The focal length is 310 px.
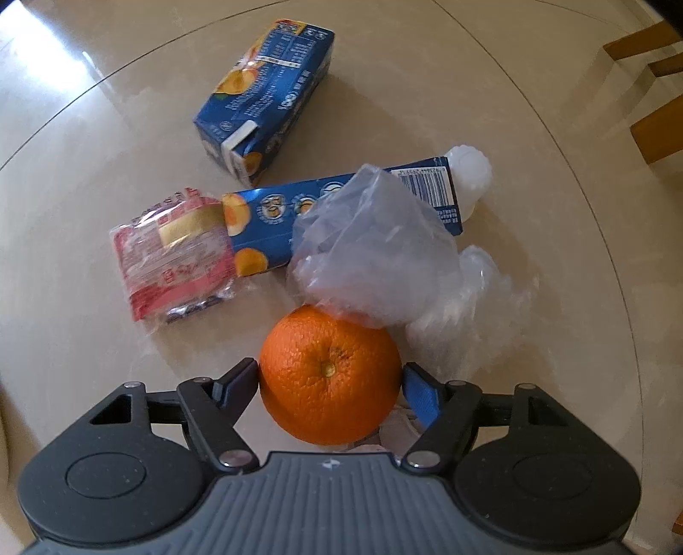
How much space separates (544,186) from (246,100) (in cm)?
22.8

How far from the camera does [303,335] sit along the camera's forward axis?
119 mm

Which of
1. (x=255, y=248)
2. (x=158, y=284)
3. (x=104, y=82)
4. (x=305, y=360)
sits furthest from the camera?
(x=104, y=82)

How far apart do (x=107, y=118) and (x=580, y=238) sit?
40.8 centimetres

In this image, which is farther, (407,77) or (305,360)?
(407,77)

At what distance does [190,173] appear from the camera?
187 mm

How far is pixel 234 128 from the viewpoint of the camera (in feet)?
0.494

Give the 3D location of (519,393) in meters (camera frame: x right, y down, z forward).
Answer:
(0.054, 0.030, 0.079)

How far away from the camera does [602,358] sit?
0.643 ft

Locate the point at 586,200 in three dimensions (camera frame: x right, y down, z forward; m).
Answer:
(0.230, -0.083, 0.215)

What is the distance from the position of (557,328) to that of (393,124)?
191mm

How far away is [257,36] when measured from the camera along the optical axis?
0.677 ft

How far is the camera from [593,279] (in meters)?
0.204

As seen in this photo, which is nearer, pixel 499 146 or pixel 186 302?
pixel 186 302

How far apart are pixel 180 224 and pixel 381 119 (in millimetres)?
151

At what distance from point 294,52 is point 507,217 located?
7.16 inches

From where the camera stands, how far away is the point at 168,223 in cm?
16.4

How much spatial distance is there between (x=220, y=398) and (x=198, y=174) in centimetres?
15.4

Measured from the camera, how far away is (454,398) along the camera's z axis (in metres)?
0.083

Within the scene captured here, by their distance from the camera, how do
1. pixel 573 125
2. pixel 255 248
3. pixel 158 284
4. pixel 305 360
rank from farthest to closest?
pixel 573 125
pixel 158 284
pixel 255 248
pixel 305 360

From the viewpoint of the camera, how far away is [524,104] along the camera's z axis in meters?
0.220

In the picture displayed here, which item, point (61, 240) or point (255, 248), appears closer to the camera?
point (255, 248)

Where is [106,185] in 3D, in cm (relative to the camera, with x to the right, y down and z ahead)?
(-16.6, -7.7, 18.2)
